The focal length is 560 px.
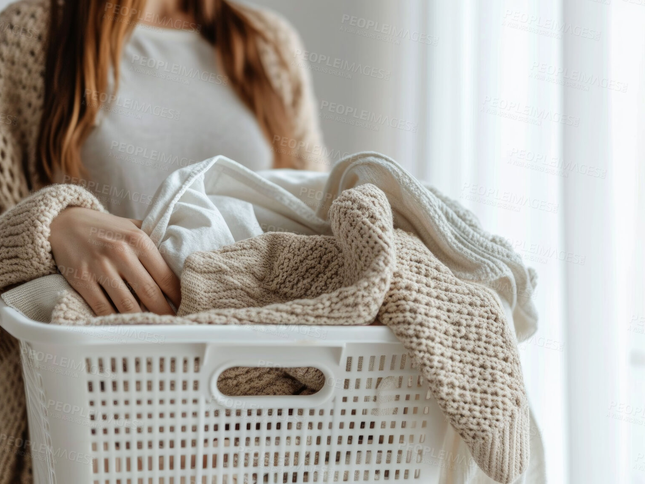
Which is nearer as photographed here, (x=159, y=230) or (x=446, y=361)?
(x=446, y=361)

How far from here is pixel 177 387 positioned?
44 centimetres

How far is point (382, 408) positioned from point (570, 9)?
62cm

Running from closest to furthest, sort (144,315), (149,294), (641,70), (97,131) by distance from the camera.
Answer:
(144,315), (149,294), (641,70), (97,131)

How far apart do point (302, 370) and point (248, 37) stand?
748 mm

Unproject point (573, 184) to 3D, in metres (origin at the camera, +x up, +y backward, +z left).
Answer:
(0.08, -0.77, -0.34)

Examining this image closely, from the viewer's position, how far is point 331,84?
1.57m

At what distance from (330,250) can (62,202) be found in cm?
25

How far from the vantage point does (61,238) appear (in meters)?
0.49

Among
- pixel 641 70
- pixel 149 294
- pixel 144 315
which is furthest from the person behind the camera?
pixel 641 70

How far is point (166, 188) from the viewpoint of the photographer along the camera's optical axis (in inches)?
21.8

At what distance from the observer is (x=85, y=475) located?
457 mm

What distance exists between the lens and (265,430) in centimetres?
47

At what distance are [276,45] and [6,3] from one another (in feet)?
1.99

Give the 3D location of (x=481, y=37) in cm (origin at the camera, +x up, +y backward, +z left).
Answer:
(36, -101, -28)

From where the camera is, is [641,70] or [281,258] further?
[641,70]

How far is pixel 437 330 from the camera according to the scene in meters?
0.46

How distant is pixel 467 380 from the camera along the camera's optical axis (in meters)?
0.46

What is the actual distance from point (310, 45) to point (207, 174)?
3.45 feet

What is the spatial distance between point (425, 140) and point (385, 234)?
862mm

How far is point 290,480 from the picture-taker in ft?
1.60

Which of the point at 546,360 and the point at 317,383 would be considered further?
the point at 546,360

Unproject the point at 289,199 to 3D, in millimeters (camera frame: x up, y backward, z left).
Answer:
(46, -603, 36)
